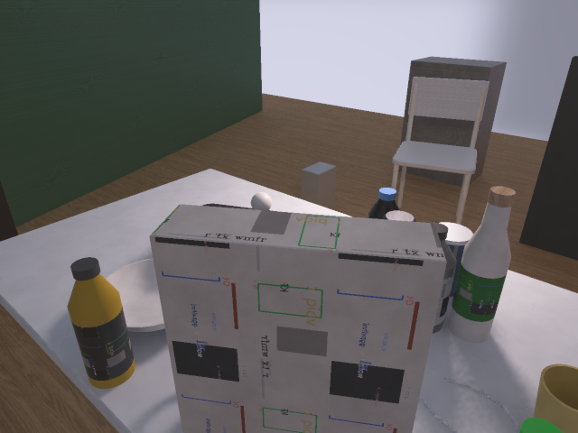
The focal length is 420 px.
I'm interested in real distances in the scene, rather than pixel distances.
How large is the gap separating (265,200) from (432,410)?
0.476 meters

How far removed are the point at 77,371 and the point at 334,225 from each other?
46.7 centimetres

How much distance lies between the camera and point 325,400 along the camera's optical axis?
0.326m

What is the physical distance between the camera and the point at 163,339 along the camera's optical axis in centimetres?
62.3

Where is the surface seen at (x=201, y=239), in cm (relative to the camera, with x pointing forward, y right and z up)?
(27.8, -5.8, -1.5)

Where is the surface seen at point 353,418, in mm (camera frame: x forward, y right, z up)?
(330, 51, -158)

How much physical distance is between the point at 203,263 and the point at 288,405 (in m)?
0.141

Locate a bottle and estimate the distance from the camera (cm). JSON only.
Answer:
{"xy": [99, 326], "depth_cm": 50.0}

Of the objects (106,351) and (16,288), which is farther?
(16,288)

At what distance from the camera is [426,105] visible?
2535 mm

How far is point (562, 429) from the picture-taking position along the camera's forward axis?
43.5 centimetres

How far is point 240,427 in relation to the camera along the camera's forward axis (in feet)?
1.173

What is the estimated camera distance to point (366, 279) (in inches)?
10.63

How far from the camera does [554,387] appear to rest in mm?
477

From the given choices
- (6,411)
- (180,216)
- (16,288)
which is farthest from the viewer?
(6,411)

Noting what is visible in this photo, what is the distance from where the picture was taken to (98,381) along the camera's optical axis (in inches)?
21.14

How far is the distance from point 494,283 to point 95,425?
4.461 feet

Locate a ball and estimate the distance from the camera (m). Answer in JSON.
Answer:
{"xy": [261, 201], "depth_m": 0.833}

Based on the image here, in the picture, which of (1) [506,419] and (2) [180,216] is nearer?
(2) [180,216]
